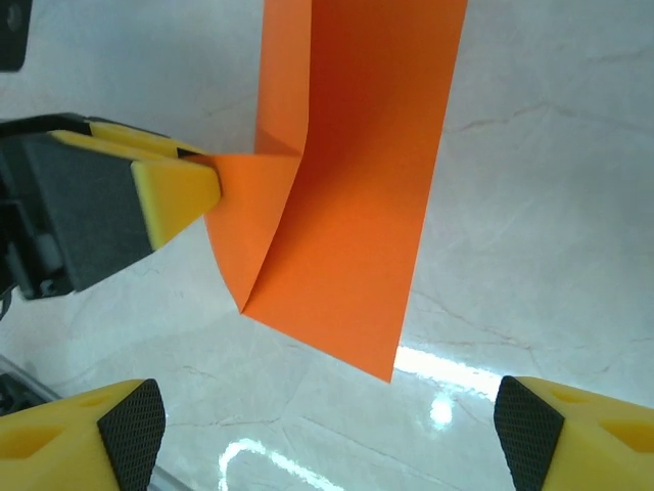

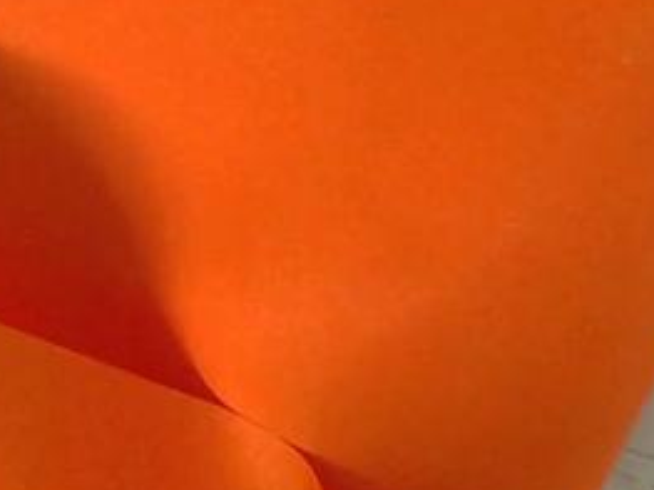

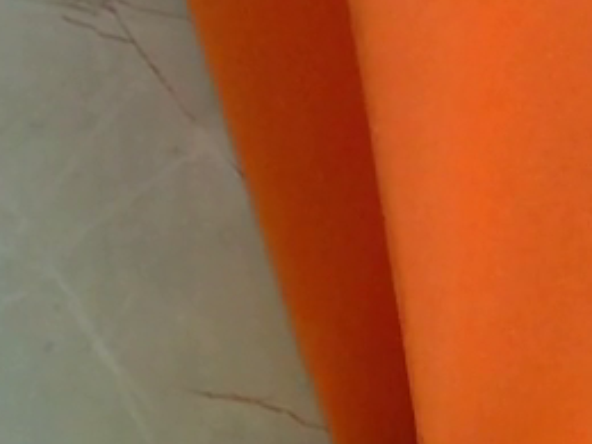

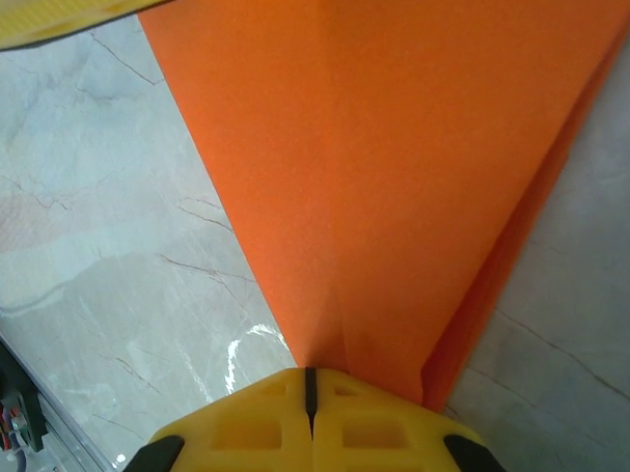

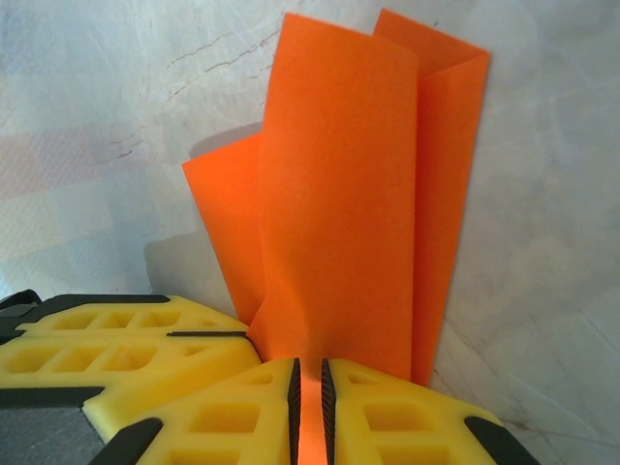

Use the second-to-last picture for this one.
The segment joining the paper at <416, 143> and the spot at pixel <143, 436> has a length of 18.2 cm.
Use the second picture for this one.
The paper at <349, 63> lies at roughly 8.1 cm from the camera.
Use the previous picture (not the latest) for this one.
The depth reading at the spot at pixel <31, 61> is 14.3 cm.
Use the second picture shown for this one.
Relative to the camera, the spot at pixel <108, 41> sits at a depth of 8.7 cm.
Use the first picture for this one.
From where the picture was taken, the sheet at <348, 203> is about 18.3 cm away.
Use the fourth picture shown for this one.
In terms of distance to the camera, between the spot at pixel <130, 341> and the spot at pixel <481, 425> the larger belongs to the spot at pixel <130, 341>.
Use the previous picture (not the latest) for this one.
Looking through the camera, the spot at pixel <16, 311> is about 26.8 cm away.
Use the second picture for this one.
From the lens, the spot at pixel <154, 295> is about 9.0 cm away.
